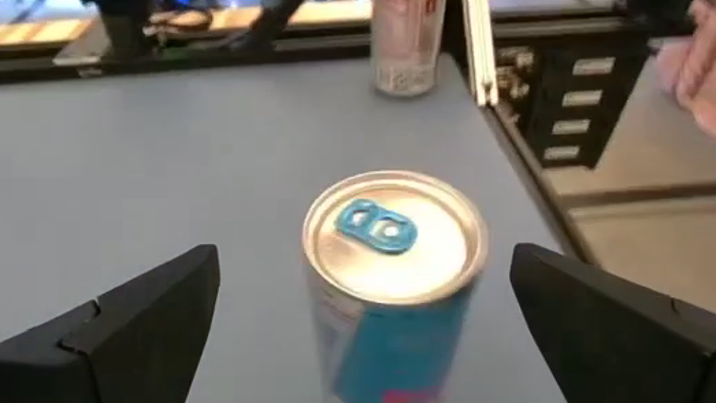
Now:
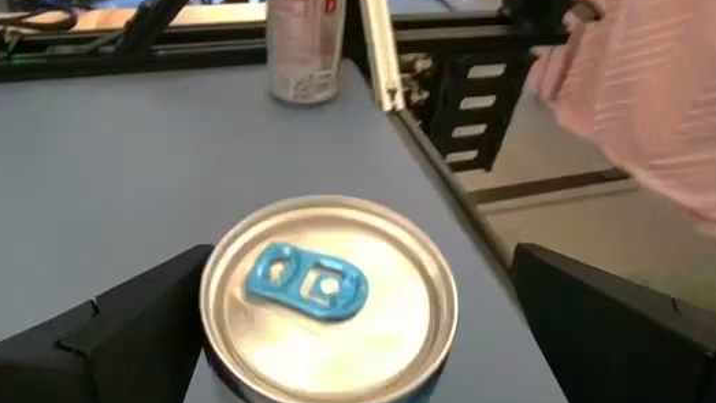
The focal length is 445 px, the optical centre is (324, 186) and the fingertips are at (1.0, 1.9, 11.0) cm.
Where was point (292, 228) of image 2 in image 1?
[373, 192]
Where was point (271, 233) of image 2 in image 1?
[358, 194]
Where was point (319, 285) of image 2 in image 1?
[384, 230]
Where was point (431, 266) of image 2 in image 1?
[468, 223]
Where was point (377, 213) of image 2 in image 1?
[434, 185]
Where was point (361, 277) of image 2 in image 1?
[414, 228]
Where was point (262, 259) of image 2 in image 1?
[348, 208]
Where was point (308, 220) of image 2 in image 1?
[386, 188]
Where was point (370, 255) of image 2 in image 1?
[424, 219]
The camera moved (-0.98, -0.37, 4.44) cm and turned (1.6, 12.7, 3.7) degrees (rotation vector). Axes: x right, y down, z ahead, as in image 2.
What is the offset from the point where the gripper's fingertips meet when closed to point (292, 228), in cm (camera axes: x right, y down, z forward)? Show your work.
In image 1: (373, 192)
Lens distortion: small
With the camera's turn undone = (373, 192) rotated by (-1.6, -12.7, -3.7) degrees = (275, 205)
Shift in y = 205 − 228 = -23 px
Pixels from centre = 205 − 186 = 19 px
Depth = (focal length × move down − pixels from centre × move ahead) ÷ shift = (445 × (-0.37) − 19 × 4.44) ÷ (-23) = (-164.65 − 84.36) ÷ (-23) = -249.01 ÷ (-23) = 10.8 cm
Right of the camera = (x − centre x) × depth ÷ focal length = (292 − 324) × 10.8 ÷ 445 = -0.8 cm
Down from the camera = (y − centre y) × depth ÷ focal length = (228 − 186) × 10.8 ÷ 445 = 1.0 cm
From the fingertips = (right, down, depth) − fingertips = (-0.8, 1.0, 10.8) − (1.0, 1.9, 11.0) = (-1.8, -0.9, -0.2) cm
Between the fingers? yes
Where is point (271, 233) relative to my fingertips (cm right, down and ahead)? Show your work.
In image 1: (358, 194)
Lens distortion: small
With the camera's turn undone = (358, 194) rotated by (-1.6, -12.7, -3.7) degrees = (260, 208)
Shift in y = 208 − 233 = -25 px
Pixels from centre = 208 − 186 = 22 px
Depth = (focal length × move down − pixels from centre × move ahead) ÷ shift = (445 × (-0.37) − 22 × 4.44) ÷ (-25) = (-164.65 − 97.68) ÷ (-25) = -262.33 ÷ (-25) = 10.5 cm
Right of the camera = (x − centre x) × depth ÷ focal length = (271 − 324) × 10.5 ÷ 445 = -1.3 cm
Down from the camera = (y − centre y) × depth ÷ focal length = (233 − 186) × 10.5 ÷ 445 = 1.1 cm
From the fingertips = (right, down, depth) − fingertips = (-1.3, 1.1, 10.5) − (1.0, 1.9, 11.0) = (-2.3, -0.8, -0.5) cm
Between the fingers? maybe
